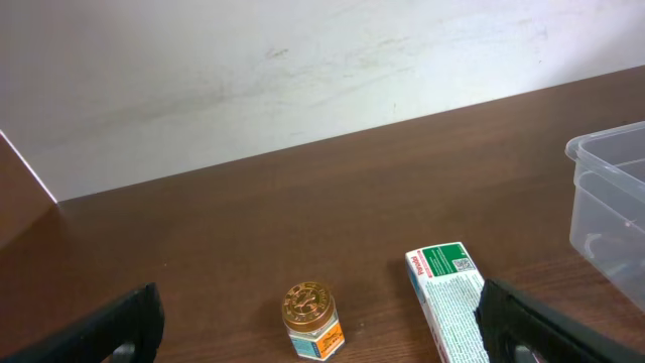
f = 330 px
Checking: how far is the small gold-lidded jar from my camera right now? -> Roughly 234 mm
Checking: how far is the box at (446, 278) from my camera right now? -> Roughly 261 mm
wrist view, how much up or down to line the jaws with the small gold-lidded jar? -> 117 mm down
Quick one: lateral offset from the jaws to the box at (446, 278)? -> 99 mm right
Give the horizontal offset in the image from the fingertips to the small gold-lidded jar. -> 9 mm left
